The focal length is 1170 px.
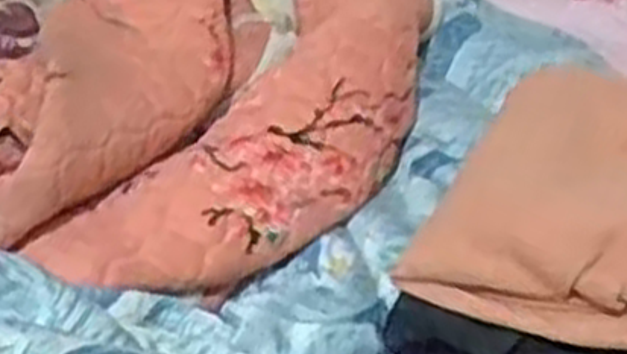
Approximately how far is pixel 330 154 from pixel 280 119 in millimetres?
45

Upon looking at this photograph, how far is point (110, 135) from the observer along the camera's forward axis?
0.749 metres

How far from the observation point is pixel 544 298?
590 millimetres

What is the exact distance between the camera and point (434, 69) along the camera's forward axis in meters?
0.897

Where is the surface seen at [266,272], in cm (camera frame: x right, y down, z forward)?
(-3.0, 6.1, 76.2)

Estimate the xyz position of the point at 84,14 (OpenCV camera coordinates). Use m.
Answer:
(-0.163, -0.115, 0.833)

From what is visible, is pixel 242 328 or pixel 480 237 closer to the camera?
pixel 480 237

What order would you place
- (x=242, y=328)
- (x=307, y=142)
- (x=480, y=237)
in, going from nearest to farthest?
(x=480, y=237)
(x=242, y=328)
(x=307, y=142)

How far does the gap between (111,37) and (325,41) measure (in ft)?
0.485

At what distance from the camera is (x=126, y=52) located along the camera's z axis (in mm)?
787

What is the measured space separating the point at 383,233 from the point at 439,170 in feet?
0.259

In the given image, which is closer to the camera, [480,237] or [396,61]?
[480,237]

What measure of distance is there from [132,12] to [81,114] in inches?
5.15

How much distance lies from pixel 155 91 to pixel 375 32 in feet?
0.541

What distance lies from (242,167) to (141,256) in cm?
8.8

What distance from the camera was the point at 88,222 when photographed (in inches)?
29.04

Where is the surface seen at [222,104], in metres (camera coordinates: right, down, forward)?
(-0.066, -0.053, 0.846)

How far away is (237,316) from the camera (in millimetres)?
685

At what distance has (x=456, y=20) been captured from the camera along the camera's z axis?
948 millimetres

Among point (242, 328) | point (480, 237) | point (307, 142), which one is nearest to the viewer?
point (480, 237)

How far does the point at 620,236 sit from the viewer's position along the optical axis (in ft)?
1.893

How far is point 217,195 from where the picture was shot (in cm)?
75.2
